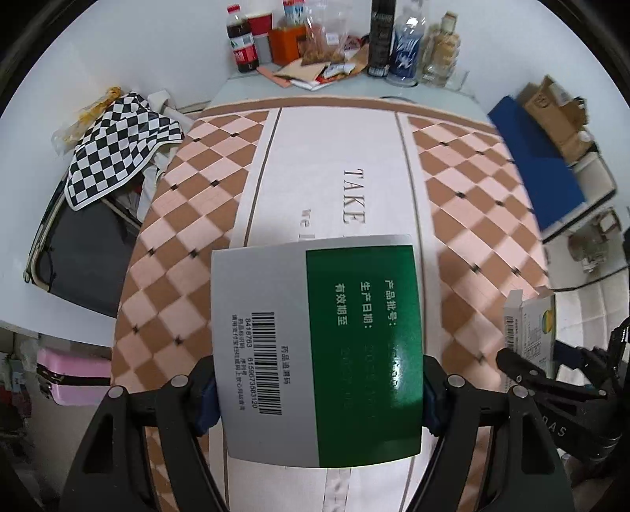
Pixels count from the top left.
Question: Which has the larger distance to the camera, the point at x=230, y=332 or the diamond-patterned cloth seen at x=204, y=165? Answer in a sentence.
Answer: In this photo, of the point at x=230, y=332 and the diamond-patterned cloth seen at x=204, y=165, the more distant one is the diamond-patterned cloth seen at x=204, y=165.

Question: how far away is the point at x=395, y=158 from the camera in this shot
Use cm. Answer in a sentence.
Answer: In this image, the depth of the point at x=395, y=158 is roughly 35.3 centimeters.

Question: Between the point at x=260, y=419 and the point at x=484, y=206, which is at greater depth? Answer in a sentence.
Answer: Of the two, the point at x=260, y=419 and the point at x=484, y=206, the farther is the point at x=484, y=206.

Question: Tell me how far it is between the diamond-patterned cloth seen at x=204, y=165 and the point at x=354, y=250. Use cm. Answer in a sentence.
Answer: Between the diamond-patterned cloth seen at x=204, y=165 and the point at x=354, y=250, the distance is 39.5 centimeters.

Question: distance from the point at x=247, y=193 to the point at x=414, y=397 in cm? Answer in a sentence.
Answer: The actual distance between the point at x=247, y=193 and the point at x=414, y=397 is close to 34.3 centimeters.

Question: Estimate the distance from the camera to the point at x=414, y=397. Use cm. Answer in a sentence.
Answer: Along the camera's viewing axis, the point at x=414, y=397 is 7.3 centimeters out.

